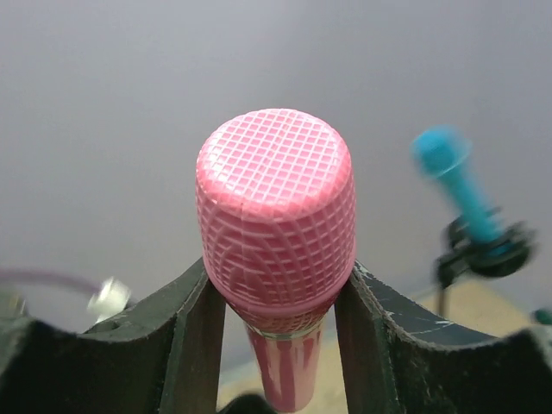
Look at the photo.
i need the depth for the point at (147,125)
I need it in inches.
21.5 inches

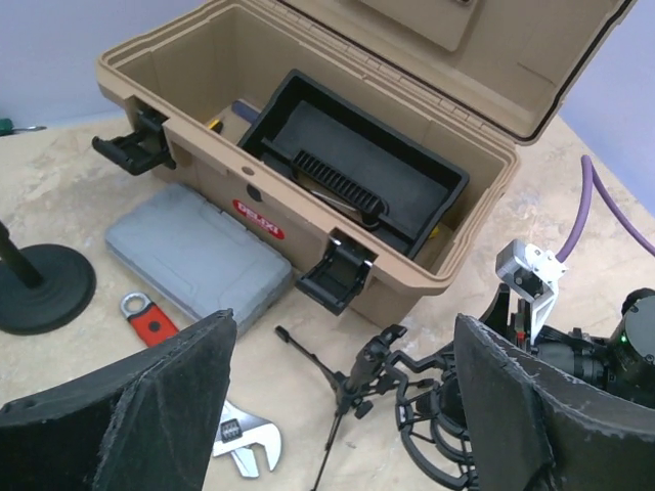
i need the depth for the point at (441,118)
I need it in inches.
20.8 inches

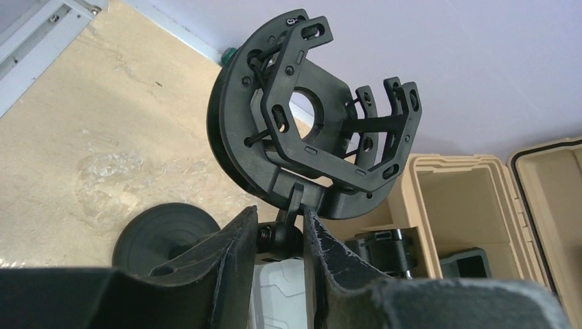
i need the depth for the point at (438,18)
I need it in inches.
11.9 inches

